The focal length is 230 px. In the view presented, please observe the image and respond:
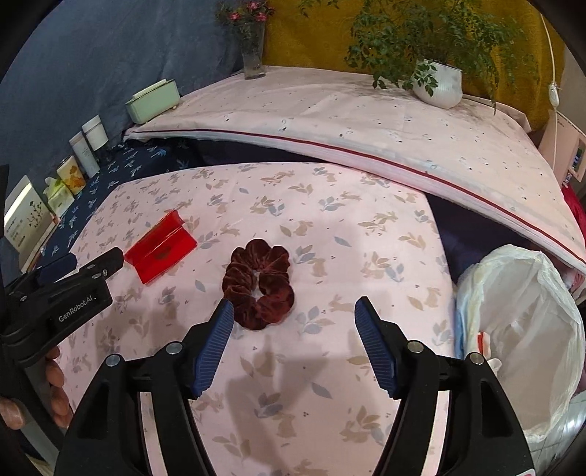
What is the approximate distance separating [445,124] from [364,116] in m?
0.20

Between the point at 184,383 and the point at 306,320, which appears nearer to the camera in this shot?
the point at 184,383

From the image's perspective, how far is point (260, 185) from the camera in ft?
1.07

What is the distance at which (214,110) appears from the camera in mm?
517

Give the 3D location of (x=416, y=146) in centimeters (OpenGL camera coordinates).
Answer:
(19.5, 16.0, -29.9)

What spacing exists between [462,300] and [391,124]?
0.34m

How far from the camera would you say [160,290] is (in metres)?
0.23

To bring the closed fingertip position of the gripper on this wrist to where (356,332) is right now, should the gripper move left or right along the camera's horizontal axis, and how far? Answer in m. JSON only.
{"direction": "right", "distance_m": 0.053}

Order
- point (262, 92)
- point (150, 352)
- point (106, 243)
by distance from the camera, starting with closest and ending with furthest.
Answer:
point (150, 352) < point (106, 243) < point (262, 92)

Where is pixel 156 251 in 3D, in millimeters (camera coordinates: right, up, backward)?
(-184, -7, -263)

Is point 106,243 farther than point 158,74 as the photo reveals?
No

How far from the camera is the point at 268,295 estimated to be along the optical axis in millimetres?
194

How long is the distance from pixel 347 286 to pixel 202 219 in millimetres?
209

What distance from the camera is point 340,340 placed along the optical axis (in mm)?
183

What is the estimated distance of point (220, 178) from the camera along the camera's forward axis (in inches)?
13.71

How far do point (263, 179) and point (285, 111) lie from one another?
21.2 cm

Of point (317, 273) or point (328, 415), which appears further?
point (317, 273)

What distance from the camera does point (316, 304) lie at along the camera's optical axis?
0.677 feet

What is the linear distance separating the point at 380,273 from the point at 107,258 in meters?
0.25

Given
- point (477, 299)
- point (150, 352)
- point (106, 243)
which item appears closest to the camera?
point (477, 299)

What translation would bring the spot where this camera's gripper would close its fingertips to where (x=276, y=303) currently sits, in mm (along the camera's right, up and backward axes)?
(-16, -12, -61)

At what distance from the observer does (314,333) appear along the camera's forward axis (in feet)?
0.62

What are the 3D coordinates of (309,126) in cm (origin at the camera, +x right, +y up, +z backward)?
(2.5, 19.9, -33.9)

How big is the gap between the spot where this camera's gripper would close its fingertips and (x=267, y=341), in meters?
0.08

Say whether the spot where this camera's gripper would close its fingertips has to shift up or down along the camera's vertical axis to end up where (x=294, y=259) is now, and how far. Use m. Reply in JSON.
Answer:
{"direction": "up", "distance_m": 0.022}

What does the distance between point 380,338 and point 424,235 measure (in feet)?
0.68

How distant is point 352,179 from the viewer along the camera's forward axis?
0.32 m
